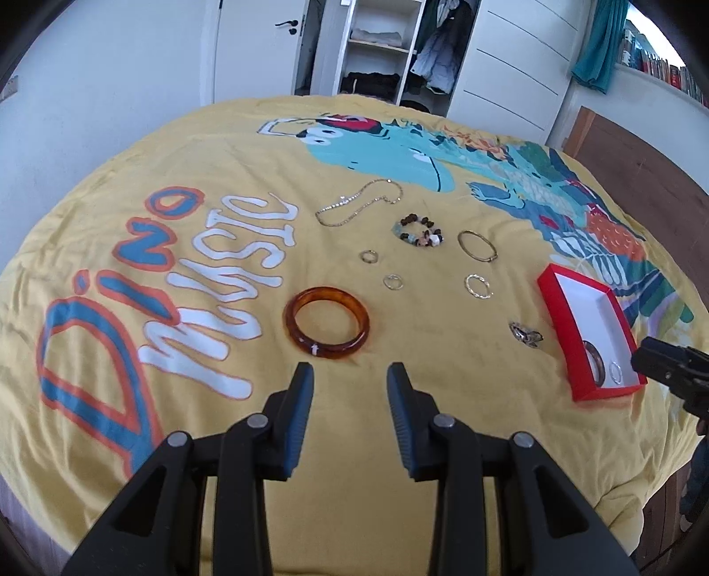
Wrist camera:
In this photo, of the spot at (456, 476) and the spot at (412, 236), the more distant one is the spot at (412, 236).
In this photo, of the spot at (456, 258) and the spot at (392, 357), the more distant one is the spot at (456, 258).
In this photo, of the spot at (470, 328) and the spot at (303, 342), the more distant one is the spot at (470, 328).
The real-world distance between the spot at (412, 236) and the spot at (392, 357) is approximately 188mm.
